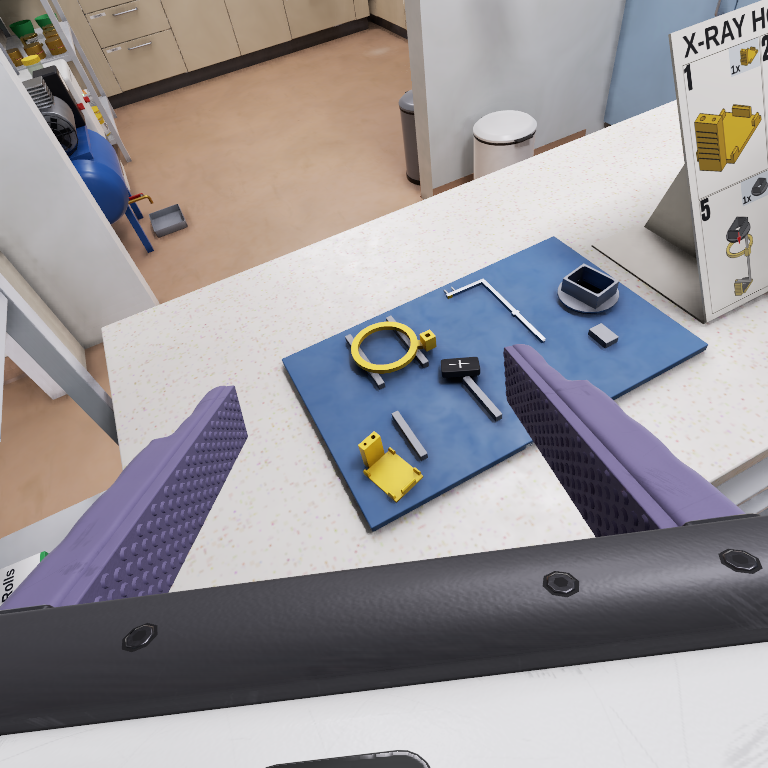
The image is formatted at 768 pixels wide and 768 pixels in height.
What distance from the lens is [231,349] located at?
676mm

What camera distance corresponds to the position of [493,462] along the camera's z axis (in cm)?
50.2

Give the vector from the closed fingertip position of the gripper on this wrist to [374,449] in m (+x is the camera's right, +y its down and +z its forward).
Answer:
(-0.005, 0.061, 0.293)

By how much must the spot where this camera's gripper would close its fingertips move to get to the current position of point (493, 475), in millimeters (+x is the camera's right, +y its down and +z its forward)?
(114, 88, 297)

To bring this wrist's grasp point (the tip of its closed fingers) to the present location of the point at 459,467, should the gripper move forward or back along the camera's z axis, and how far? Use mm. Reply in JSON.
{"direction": "forward", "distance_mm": 294}

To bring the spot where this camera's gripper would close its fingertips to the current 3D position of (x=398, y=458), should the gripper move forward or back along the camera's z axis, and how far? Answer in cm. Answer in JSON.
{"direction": "forward", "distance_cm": 30.7}

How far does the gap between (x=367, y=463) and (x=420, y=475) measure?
54mm

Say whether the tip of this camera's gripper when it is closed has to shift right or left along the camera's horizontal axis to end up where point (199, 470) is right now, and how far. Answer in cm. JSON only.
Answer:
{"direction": "left", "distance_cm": 5.3}

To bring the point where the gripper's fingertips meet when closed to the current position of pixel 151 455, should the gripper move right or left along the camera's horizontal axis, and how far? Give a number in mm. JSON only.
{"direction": "left", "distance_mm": 65}

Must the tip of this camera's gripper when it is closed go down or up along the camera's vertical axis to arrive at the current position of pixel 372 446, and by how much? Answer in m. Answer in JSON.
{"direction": "down", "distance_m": 0.058}

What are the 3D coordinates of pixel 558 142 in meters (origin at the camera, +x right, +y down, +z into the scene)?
(0.836, -1.157, 2.424)

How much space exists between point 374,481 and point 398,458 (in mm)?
35

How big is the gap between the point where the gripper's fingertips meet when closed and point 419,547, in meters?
0.301

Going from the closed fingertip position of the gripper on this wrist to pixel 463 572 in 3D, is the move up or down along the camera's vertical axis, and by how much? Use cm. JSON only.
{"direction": "down", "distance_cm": 2.4}

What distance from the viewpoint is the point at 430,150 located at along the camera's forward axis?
84.78 inches

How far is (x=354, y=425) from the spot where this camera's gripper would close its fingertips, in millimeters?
348

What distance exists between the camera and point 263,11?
3.777 metres

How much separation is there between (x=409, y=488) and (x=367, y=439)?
0.062 meters

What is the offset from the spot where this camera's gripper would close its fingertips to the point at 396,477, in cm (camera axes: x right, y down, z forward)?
(1.7, 8.9, 29.3)

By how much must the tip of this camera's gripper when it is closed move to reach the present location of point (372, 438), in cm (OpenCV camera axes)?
(-0.7, 5.0, 29.3)
